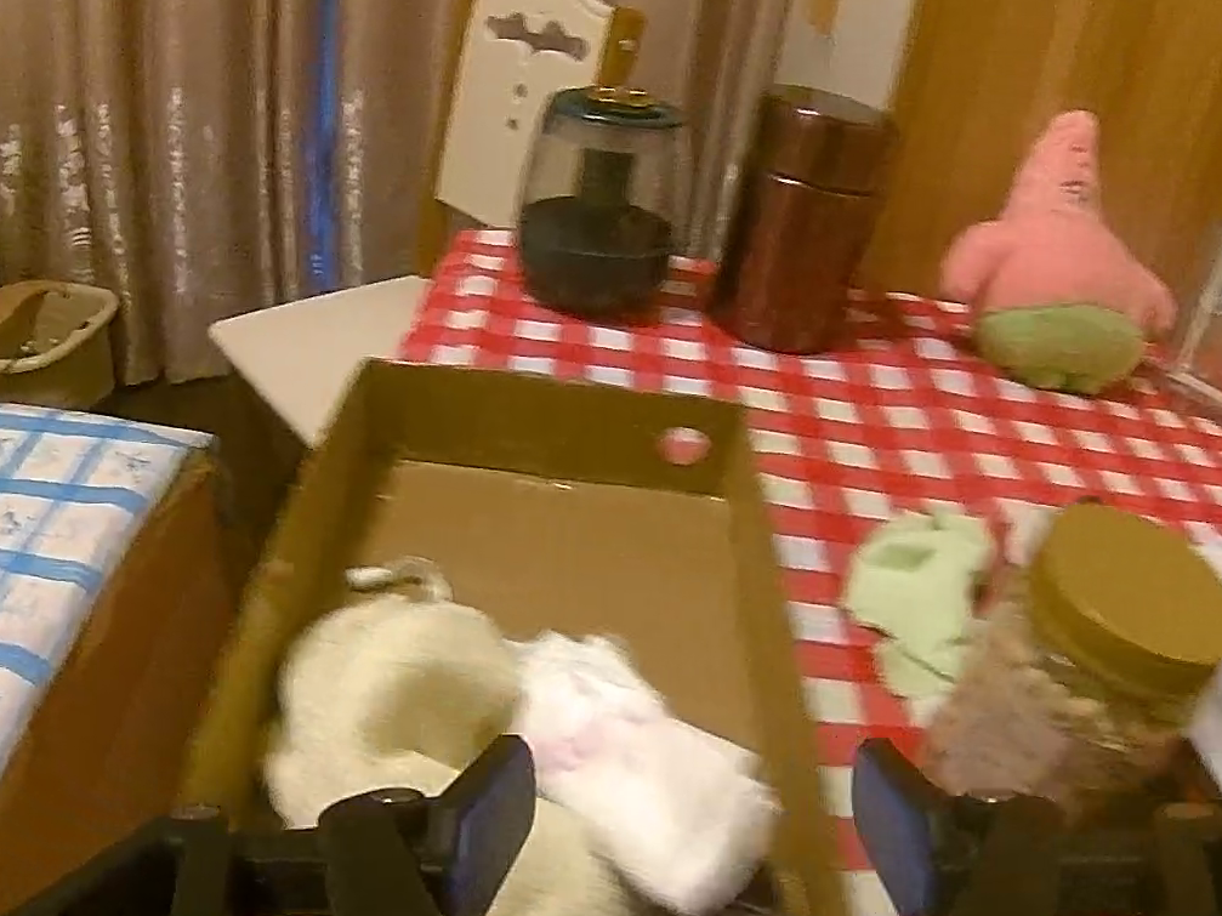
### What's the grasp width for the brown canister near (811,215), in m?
0.110 m.

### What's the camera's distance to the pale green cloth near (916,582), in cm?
49.8 cm.

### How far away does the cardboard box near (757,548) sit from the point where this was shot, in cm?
43.8 cm.

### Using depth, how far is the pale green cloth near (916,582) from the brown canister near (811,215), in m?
0.307 m.

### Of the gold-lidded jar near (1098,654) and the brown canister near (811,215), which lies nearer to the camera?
The gold-lidded jar.

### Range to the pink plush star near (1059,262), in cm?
67.6 cm.

